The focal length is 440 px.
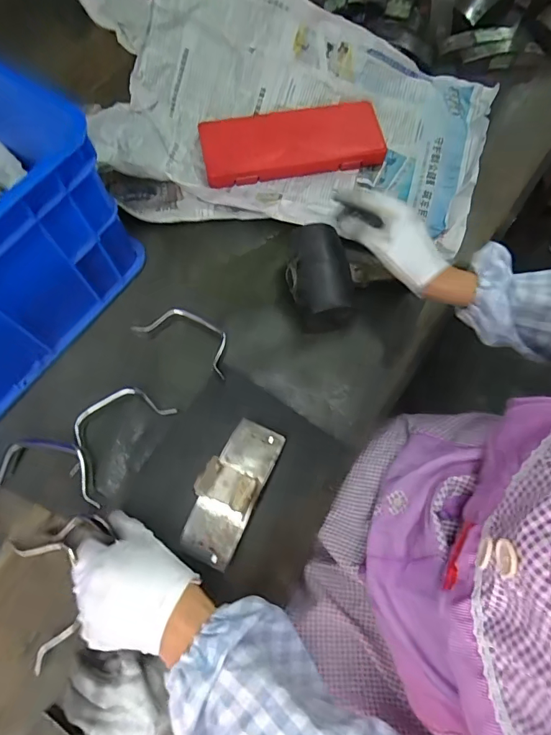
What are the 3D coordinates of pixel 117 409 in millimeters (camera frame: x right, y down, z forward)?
(-177, 47, 502)

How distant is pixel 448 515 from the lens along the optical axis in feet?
1.38

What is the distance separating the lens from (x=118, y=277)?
546 mm

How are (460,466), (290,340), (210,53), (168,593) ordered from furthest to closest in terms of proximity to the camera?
(210,53)
(290,340)
(460,466)
(168,593)

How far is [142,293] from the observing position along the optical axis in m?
0.56

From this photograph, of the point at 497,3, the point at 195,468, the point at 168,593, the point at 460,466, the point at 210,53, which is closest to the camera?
the point at 168,593

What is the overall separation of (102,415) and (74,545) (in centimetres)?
13.4

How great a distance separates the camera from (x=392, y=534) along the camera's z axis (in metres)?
0.45

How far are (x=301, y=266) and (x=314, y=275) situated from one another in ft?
0.08

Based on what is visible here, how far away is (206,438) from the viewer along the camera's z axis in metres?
0.49

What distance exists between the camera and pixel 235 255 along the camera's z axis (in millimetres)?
590

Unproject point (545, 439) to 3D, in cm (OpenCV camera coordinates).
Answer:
(18.0, 4.8, 28.9)

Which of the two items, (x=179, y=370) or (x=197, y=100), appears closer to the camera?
(x=179, y=370)

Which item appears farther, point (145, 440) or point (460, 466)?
point (145, 440)

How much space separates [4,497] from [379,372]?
1.457ft

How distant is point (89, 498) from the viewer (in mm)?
468

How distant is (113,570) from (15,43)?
3.109ft

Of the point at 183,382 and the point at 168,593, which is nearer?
the point at 168,593

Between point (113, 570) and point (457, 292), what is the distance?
408 mm

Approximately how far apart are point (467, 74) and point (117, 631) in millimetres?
865

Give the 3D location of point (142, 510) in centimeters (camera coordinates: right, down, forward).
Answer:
(-14.0, 15.1, 47.6)

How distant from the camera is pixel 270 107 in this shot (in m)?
0.64

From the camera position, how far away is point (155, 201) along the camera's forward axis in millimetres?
604
